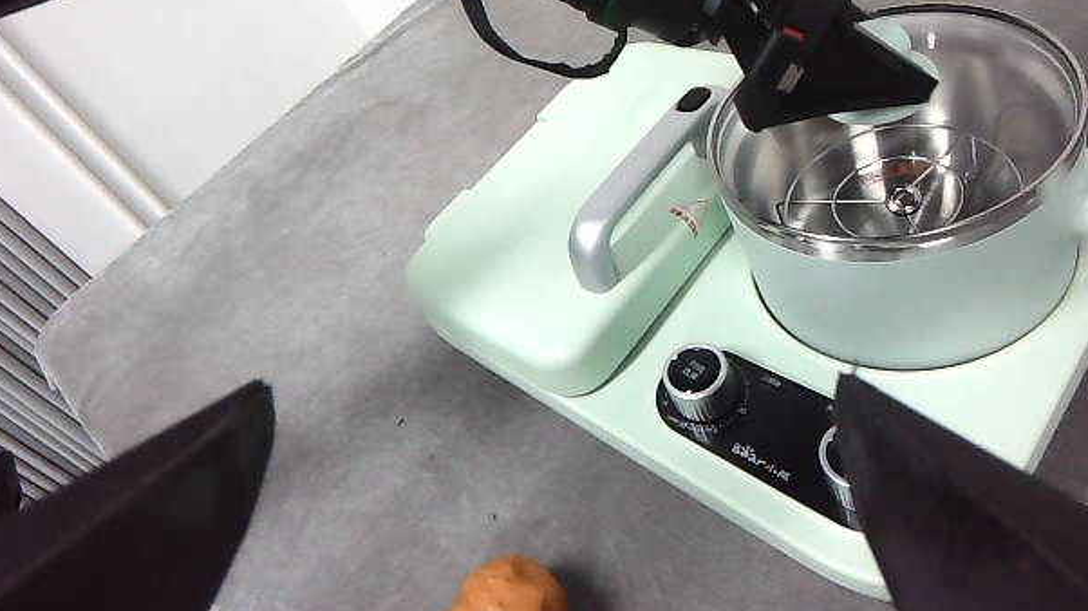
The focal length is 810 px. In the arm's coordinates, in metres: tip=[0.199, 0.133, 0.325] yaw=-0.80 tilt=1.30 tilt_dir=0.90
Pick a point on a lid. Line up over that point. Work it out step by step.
Lid: pixel (902, 194)
Where the gripper would land: below the picture
Gap right in the picture ≈ 0.096 m
Gap up in the picture ≈ 0.227 m
Picture right, in the arm's axes = (cos(yaw), sin(yaw)) = (cos(-0.80), sin(-0.80)) = (0.697, -0.717)
Picture up, in the arm's axes = (-sin(yaw), cos(yaw)) = (0.717, 0.697)
Move = gap right · picture right + gap up · picture up = 0.096 · (0.697, -0.717) + 0.227 · (0.717, 0.697) = (0.230, 0.089) m
Goal = tip + move = (0.199, 0.133) + (0.230, 0.089) = (0.429, 0.222) m
Length of the move = √(0.230² + 0.089²) = 0.247 m
Already lined up (within 0.02 m)? 0.247 ≥ 0.02, so no
